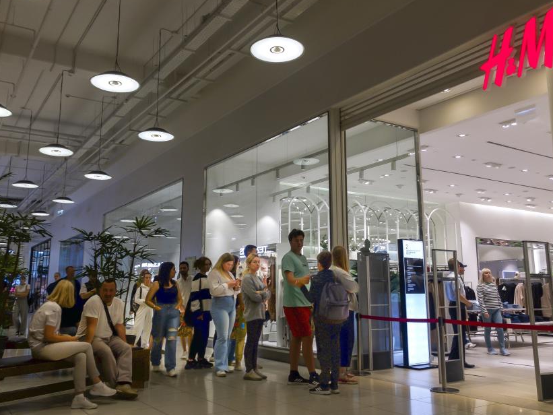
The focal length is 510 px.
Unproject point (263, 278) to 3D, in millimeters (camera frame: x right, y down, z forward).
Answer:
(-199, 1113, 8062)

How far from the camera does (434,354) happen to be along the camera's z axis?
311 inches

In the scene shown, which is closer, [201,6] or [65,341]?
[65,341]

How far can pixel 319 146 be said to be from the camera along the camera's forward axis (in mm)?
7296

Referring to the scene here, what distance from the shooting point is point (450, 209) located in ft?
54.2

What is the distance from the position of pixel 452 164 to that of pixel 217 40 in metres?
5.85

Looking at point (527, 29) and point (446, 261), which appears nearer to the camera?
point (527, 29)

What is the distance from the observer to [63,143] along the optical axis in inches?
615

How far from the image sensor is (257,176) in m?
8.76

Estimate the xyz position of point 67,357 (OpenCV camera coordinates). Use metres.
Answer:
(-1.81, 1.30, 4.50)

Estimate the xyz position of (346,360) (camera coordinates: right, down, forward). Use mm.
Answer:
(773, 1681, 5655)

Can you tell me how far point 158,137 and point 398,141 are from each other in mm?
4038

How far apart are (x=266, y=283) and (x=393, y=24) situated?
4.20m

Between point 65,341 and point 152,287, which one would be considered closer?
point 65,341

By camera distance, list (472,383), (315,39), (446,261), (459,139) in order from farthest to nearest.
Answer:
(446,261) → (459,139) → (315,39) → (472,383)

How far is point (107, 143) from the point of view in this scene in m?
14.2

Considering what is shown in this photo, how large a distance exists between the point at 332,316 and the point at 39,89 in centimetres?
981

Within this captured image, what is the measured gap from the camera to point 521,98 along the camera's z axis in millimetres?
7005

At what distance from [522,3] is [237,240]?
5.89 metres

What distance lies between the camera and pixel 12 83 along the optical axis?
1115 centimetres

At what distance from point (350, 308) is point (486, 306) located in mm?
3537

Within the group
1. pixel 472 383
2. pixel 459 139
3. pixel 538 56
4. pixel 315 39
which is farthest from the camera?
pixel 459 139

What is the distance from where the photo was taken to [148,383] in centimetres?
549
